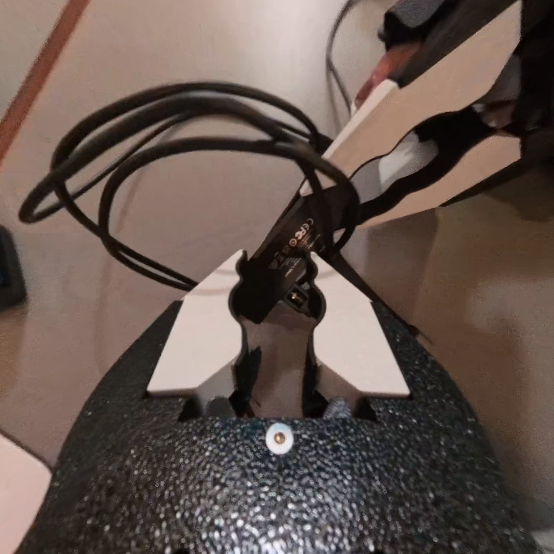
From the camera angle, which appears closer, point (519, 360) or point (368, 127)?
point (368, 127)

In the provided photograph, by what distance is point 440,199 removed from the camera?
137 mm

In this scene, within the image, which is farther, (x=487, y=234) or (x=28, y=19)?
(x=28, y=19)

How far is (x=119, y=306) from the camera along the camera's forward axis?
0.202 m

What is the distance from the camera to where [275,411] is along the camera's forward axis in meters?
0.190

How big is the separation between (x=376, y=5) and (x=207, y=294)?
1.034 ft

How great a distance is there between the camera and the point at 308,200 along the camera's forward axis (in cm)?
13.5

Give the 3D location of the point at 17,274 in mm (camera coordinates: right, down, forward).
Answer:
(-226, -2, 202)

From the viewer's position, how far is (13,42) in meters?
0.231

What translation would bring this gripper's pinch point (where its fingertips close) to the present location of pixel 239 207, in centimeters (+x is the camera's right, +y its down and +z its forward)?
(-3.3, -4.6, 5.5)

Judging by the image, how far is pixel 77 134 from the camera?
97 millimetres

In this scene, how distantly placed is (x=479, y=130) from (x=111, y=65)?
0.312 meters

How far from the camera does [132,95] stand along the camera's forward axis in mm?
221

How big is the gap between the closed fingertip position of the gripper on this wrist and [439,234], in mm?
148

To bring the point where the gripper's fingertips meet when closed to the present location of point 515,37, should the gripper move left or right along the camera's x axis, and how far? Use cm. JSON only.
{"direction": "right", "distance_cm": 8.8}

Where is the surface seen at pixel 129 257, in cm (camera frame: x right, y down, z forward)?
(-13.1, -1.7, 20.7)

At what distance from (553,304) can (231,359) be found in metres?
0.268

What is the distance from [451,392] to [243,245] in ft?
0.561

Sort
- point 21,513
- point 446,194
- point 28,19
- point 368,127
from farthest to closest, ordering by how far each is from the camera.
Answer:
point 28,19 → point 21,513 → point 446,194 → point 368,127

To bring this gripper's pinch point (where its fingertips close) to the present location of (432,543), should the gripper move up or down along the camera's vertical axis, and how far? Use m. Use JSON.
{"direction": "down", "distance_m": 0.058}

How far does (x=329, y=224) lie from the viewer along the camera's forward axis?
0.424 ft

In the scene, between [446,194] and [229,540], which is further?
[446,194]

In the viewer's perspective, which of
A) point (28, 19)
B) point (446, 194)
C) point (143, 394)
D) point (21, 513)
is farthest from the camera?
point (28, 19)

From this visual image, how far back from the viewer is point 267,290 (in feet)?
0.473

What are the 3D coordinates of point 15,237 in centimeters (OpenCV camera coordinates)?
(-23.8, -3.6, 21.1)

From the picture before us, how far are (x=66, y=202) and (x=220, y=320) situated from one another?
99mm

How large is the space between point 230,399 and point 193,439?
0.517 feet
